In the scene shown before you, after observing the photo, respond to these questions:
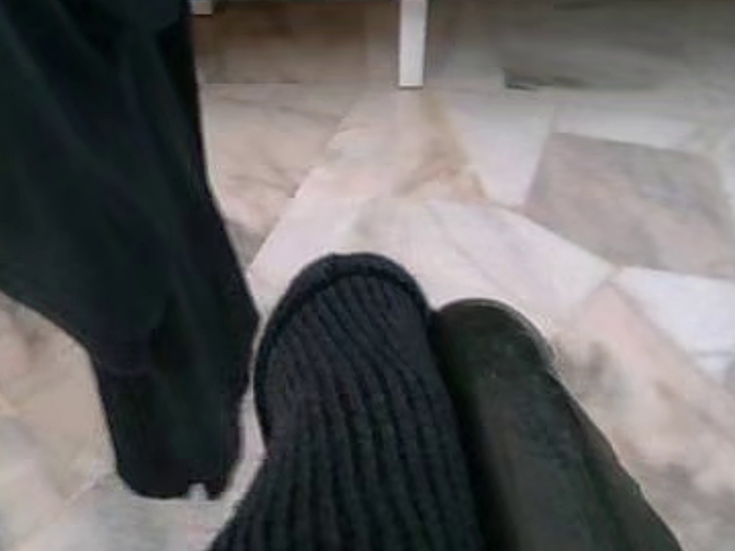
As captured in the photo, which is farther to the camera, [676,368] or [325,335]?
[676,368]

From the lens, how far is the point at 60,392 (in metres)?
0.937

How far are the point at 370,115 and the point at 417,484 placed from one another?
1269mm

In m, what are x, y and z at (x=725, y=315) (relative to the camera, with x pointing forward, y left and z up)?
(1.016, -0.424, -0.048)

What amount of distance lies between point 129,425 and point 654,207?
2.672ft

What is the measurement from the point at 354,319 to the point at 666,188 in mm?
1180

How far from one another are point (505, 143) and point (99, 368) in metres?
0.858

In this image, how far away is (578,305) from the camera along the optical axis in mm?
1027

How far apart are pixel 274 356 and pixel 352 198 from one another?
1.102 metres

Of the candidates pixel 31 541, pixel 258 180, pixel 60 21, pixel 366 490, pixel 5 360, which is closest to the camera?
pixel 366 490

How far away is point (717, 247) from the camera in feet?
3.583

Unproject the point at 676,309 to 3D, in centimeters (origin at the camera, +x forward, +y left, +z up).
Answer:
(102.1, -36.9, -4.1)

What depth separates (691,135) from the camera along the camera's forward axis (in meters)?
1.255

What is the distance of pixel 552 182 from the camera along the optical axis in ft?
3.889

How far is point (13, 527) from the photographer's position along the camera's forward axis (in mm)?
821

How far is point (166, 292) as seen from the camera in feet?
1.565

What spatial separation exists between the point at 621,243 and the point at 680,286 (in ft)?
0.310

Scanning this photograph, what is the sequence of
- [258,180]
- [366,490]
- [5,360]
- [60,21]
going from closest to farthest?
1. [366,490]
2. [60,21]
3. [5,360]
4. [258,180]

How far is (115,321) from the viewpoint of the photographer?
1.436 ft

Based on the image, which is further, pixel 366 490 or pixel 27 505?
pixel 27 505

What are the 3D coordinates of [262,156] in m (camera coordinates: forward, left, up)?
(1.237, 0.160, 0.182)

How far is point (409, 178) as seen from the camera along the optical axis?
1.197 metres
